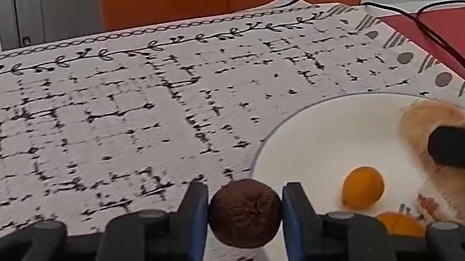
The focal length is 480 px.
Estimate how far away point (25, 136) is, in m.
0.30
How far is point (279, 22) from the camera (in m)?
0.48
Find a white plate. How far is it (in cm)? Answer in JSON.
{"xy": [332, 137], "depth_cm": 29.5}
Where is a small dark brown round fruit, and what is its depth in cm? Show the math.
Location: (244, 215)
Edge pixels: (244, 179), (244, 248)
Span in pixels = 248 - 179 = 69 px
Real span ≈ 2.0 cm
Depth = focal length · real span / span in pixels = 480 · 2.0 / 69 = 13.9 cm
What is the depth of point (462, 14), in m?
0.59
